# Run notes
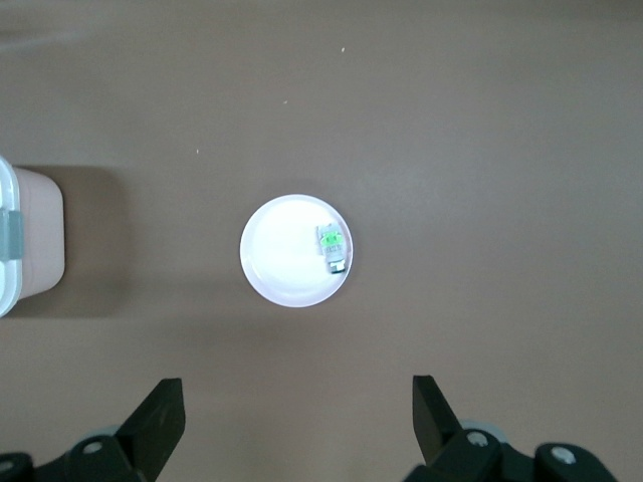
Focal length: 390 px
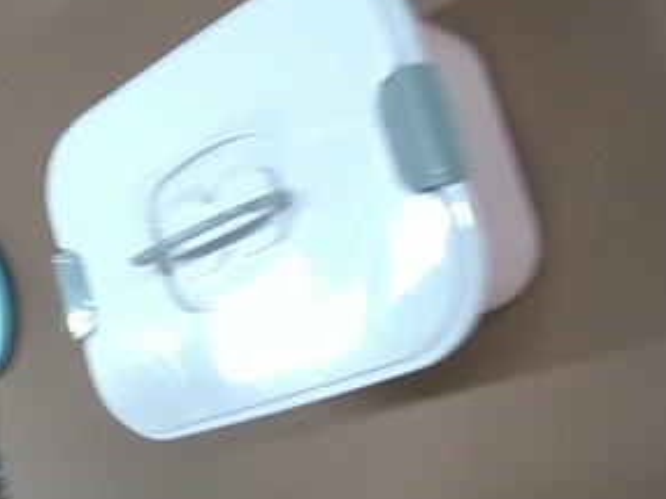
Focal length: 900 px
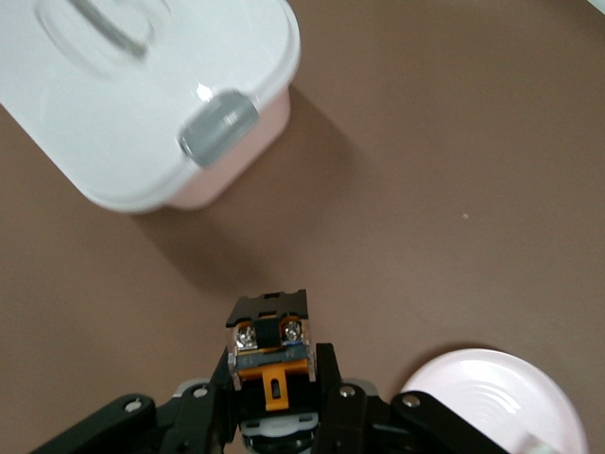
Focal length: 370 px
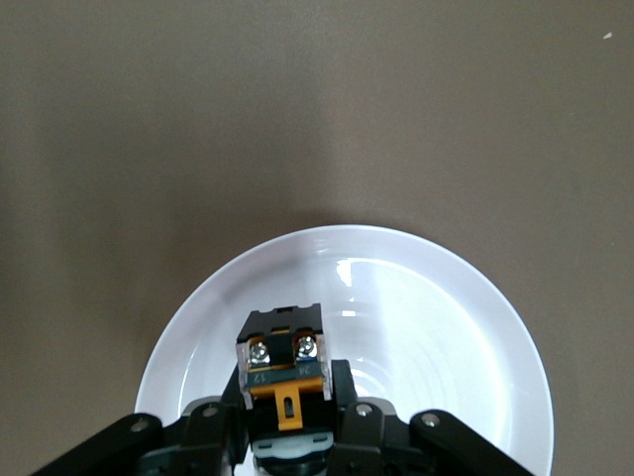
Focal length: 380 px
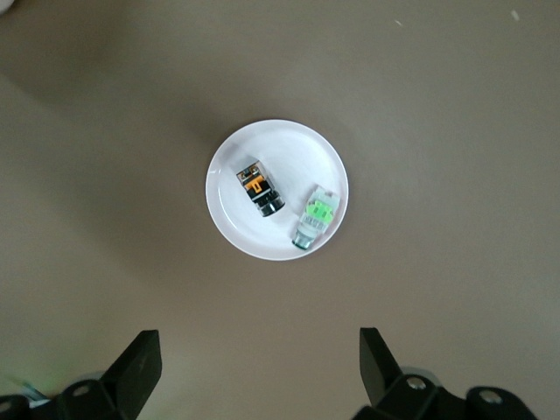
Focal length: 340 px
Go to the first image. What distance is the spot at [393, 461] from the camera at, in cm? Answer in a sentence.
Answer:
The distance from the camera to the spot at [393, 461] is 67.3 centimetres.
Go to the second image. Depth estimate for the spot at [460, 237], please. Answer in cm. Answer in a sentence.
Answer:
The spot at [460, 237] lies at roughly 46.1 centimetres from the camera.
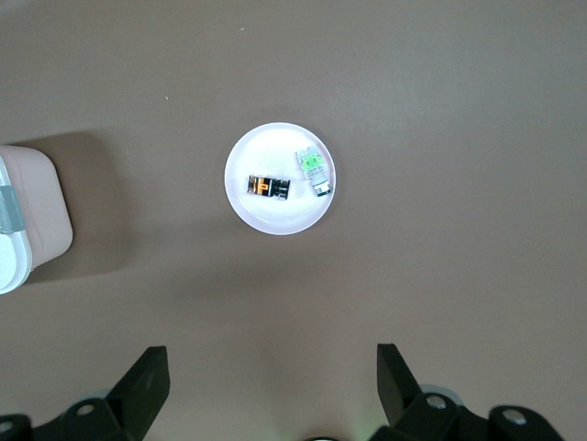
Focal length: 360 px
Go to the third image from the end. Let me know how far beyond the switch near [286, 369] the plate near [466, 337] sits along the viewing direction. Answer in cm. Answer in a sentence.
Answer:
The difference in camera distance, the plate near [466, 337] minus the switch near [286, 369], is 5.6 centimetres.
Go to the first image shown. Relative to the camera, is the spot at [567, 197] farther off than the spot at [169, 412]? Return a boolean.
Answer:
true
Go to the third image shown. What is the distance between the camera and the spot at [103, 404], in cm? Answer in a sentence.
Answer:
The spot at [103, 404] lies at roughly 42.3 centimetres from the camera.
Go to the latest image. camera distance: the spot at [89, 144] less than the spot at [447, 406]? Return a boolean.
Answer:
false
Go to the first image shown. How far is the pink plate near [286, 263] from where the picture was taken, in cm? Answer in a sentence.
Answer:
The distance between the lens and the pink plate near [286, 263] is 64.9 centimetres.
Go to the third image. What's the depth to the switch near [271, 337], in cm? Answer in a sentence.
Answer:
The depth of the switch near [271, 337] is 12.3 centimetres.
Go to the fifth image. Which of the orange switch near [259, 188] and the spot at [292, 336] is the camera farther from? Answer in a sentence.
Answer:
Depth comparison of the orange switch near [259, 188] and the spot at [292, 336]: the farther is the spot at [292, 336].
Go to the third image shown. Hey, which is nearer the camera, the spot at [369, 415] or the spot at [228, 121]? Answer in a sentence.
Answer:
Between the spot at [369, 415] and the spot at [228, 121], the one that comes first in depth is the spot at [369, 415].
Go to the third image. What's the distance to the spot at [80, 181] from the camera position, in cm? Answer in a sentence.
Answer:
The image puts the spot at [80, 181] at a depth of 29.5 centimetres.
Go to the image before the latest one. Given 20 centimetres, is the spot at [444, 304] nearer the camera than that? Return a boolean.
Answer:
false
